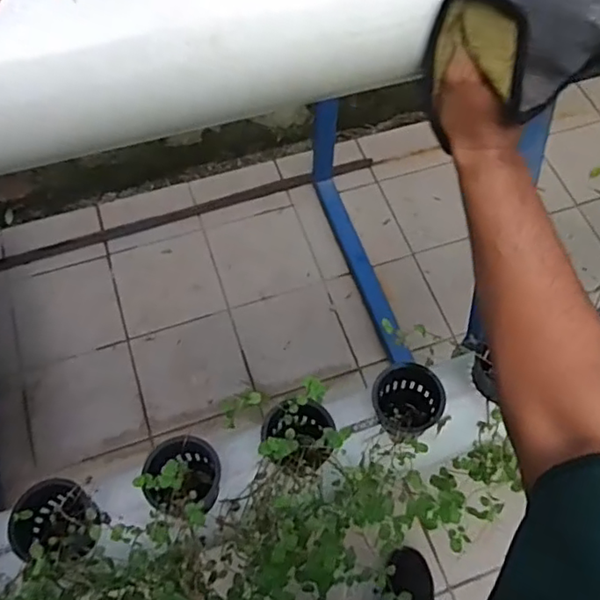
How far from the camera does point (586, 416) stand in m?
0.35

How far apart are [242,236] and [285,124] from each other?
475 millimetres

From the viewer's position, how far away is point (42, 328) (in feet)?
5.37

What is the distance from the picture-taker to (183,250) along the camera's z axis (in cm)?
177.2

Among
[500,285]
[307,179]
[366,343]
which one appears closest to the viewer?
[500,285]

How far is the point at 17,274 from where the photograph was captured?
5.565 feet

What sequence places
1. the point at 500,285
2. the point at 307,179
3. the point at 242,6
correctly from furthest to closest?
the point at 307,179 → the point at 500,285 → the point at 242,6

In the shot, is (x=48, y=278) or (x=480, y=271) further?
(x=48, y=278)

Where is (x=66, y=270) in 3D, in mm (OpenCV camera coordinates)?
(-687, -88, 1735)

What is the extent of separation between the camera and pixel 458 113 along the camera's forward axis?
0.39 m

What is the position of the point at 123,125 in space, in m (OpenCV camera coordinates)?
(-0.103, -0.102, 0.345)

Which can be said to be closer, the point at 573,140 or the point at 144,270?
the point at 144,270

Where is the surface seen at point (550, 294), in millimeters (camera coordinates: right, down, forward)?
(162, -3, 375)

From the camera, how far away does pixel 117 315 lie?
66.07 inches

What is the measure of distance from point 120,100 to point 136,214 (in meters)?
1.58

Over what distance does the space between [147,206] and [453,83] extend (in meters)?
1.62

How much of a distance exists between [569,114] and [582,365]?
1900mm

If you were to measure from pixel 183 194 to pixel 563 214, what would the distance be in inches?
47.55

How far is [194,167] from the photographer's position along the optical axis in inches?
77.71

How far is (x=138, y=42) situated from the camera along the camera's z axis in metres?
0.31

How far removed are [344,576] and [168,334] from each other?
1178mm

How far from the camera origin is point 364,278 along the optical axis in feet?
5.64

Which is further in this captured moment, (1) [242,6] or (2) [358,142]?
(2) [358,142]
